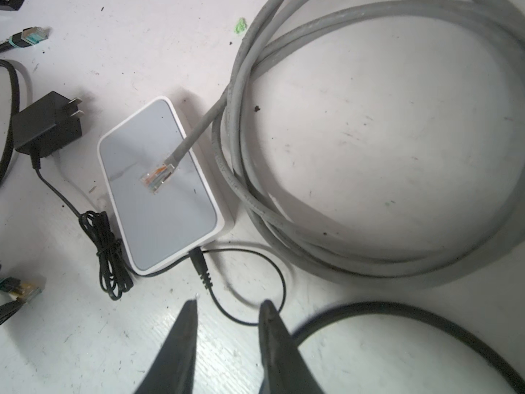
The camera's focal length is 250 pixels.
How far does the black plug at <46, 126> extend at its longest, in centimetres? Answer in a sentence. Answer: The estimated length of the black plug at <46, 126> is 6.6 cm.
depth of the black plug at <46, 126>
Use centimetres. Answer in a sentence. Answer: The distance between the camera and the black plug at <46, 126> comes out to 20.4 cm.
